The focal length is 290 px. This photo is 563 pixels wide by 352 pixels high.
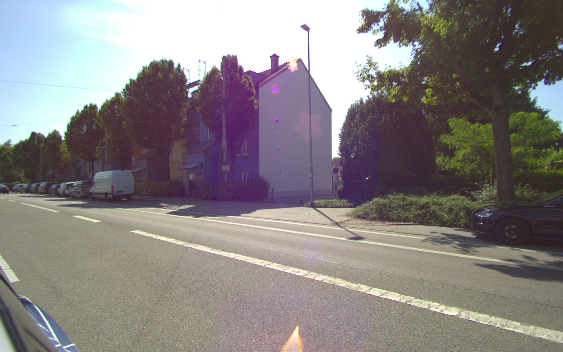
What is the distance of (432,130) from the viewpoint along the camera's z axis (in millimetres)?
16117

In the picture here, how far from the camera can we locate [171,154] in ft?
112

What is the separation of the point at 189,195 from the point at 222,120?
779 centimetres

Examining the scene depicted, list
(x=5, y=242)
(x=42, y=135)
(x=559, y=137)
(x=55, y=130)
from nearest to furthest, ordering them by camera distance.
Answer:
(x=5, y=242) < (x=559, y=137) < (x=55, y=130) < (x=42, y=135)

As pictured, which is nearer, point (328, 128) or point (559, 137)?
point (559, 137)

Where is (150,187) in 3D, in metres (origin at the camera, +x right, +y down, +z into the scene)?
(-12.29, 1.19, 28.40)

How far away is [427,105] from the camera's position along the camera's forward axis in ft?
41.7

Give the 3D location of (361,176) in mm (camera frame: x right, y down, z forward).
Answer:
(4848, 71, 16698)

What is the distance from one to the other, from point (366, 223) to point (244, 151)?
16660mm

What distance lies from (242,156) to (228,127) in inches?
164

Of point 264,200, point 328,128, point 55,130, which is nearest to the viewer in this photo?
point 264,200

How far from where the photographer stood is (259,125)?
80.6 feet

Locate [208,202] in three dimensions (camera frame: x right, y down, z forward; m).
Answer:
(-5.08, 2.01, 21.71)

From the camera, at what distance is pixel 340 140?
1656 cm

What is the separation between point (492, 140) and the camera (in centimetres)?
1412

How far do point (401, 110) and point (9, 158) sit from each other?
9033cm

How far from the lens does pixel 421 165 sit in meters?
15.1

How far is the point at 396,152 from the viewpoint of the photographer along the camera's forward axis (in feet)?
49.3

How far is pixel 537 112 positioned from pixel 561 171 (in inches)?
151

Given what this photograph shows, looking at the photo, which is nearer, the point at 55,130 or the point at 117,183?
the point at 117,183

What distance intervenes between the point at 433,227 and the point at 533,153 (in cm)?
592

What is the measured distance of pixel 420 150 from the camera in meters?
15.0
